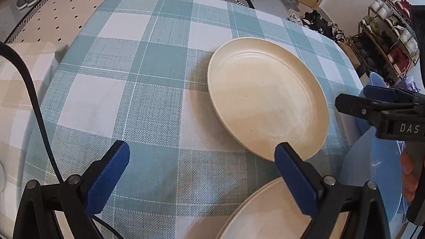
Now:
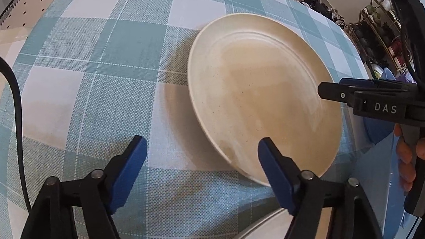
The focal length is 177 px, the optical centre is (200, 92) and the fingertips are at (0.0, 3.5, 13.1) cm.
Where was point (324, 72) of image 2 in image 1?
[313, 80]
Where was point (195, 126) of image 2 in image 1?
[215, 120]
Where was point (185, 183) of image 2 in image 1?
[207, 160]
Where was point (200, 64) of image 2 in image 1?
[215, 76]
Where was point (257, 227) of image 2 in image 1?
[255, 194]
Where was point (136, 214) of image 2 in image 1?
[169, 185]
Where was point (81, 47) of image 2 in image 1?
[121, 62]
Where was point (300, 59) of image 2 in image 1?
[293, 72]
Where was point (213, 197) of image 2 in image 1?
[229, 171]
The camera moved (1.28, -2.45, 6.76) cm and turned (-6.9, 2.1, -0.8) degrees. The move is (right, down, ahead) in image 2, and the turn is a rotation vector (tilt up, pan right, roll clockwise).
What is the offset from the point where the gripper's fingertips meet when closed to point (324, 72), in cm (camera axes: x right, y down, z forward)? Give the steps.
In image 1: (313, 80)
Lens distortion: too large to triangulate
Estimated depth ~ 23.4 cm
Right of the camera ~ 20.1 cm
Down from the camera ~ -3.4 cm
From the fingertips = (right, down, depth) - fingertips = (20.1, -3.4, 23.4) - (0.0, 3.5, 13.1) = (20.1, -6.9, 10.3) cm
Between the fingers? no
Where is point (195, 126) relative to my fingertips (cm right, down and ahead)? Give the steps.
In image 1: (215, 120)
Lens distortion: small
With the camera's turn undone = (215, 120) rotated by (6.9, -2.1, 0.8) degrees = (208, 99)
Shift in y = 99 - 126 = -27 px
Pixels from centre = 99 - 92 = 7 px
Depth = (focal length * move down - pixels from centre * move ahead) / shift = (177 * (-2.45) - 7 * 6.76) / (-27) = (-433.65 - 47.32) / (-27) = -480.97 / (-27) = 17.8 cm
Right of the camera = (x - centre x) * depth / focal length = (195 - 200) * 17.8 / 177 = -0.5 cm
Down from the camera = (y - centre y) * depth / focal length = (126 - 92) * 17.8 / 177 = 3.4 cm
From the fingertips = (right, down, depth) - fingertips = (-0.5, 3.4, 17.8) - (0.0, 3.5, 13.1) = (-0.5, -0.1, 4.7) cm
Between the fingers? no
